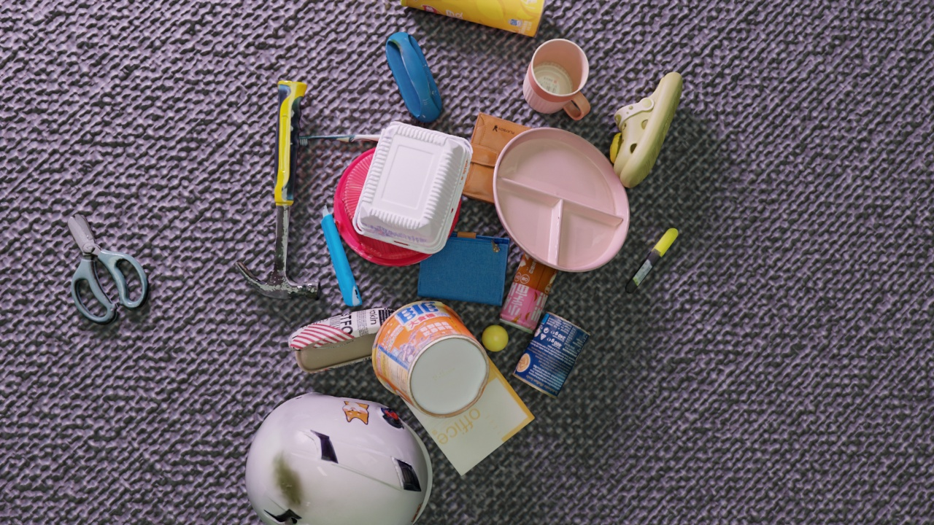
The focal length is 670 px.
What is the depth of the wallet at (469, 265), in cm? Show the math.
Edge pixels: (420, 263), (506, 272)
Physical span parallel to the image plane ≈ 13.1 cm
Span in the image = √((506 - 420)² + (272 - 263)²) = 86 px
Distance = focal length × physical span / span in the image = 670 × 13.1 / 86 = 102.1 cm
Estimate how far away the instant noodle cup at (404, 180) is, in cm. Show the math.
Edge pixels: (429, 129), (394, 245)
Physical span parallel to the image plane ≈ 16.7 cm
Span in the image = √((429 - 394)² + (245 - 129)²) = 121 px
Distance = focal length × physical span / span in the image = 670 × 16.7 / 121 = 92.5 cm
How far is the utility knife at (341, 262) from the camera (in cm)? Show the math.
Edge pixels: (322, 207), (354, 306)
Physical span parallel to the image plane ≈ 15.7 cm
Span in the image = √((354 - 322)² + (306 - 207)²) = 104 px
Distance = focal length × physical span / span in the image = 670 × 15.7 / 104 = 101.1 cm
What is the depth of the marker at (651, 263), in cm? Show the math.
Edge pixels: (677, 229), (626, 291)
Physical span parallel to the image plane ≈ 12.6 cm
Span in the image = √((677 - 626)² + (291 - 229)²) = 80 px
Distance = focal length × physical span / span in the image = 670 × 12.6 / 80 = 105.5 cm
